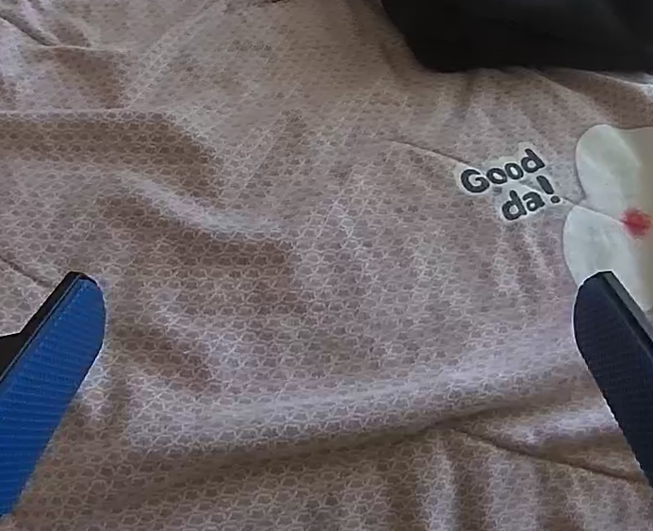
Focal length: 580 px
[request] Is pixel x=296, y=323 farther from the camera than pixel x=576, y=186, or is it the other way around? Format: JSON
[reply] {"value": "pixel x=576, y=186"}
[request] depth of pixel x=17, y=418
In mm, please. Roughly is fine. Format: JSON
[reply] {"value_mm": 80}
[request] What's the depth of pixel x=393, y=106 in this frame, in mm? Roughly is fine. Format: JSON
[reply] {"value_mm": 249}
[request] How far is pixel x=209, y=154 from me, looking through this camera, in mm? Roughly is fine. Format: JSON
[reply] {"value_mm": 218}
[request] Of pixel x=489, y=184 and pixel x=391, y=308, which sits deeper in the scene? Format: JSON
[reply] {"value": "pixel x=489, y=184"}
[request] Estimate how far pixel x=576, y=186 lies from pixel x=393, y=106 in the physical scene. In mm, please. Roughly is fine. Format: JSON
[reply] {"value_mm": 90}
